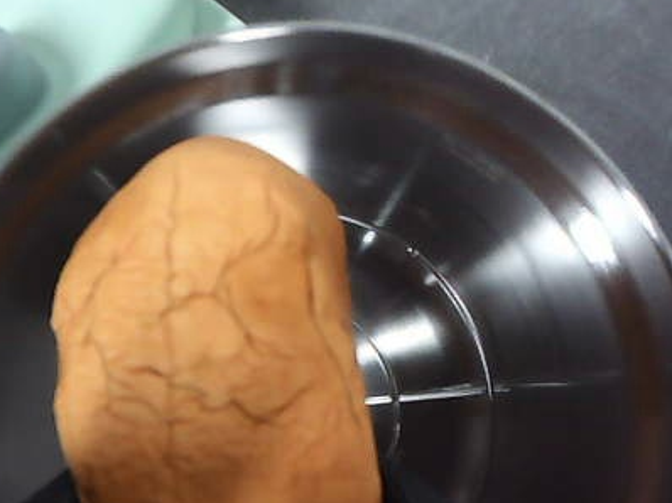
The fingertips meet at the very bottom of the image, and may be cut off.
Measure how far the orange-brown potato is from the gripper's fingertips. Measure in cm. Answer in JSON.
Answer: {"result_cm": 2.2}
